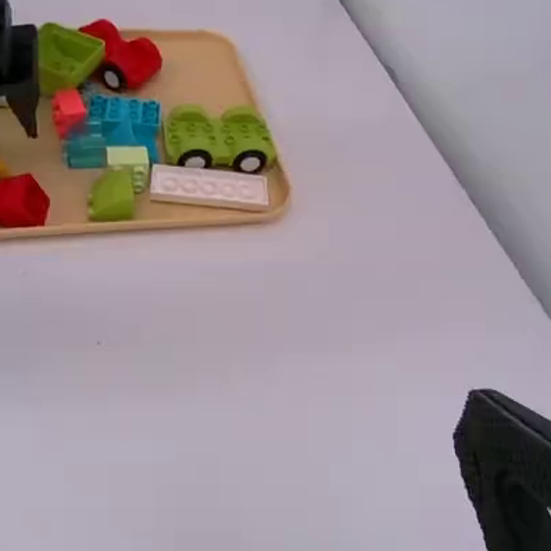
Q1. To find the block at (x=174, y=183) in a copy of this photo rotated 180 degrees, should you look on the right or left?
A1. right

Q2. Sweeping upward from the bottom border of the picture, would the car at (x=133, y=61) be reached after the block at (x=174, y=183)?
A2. yes

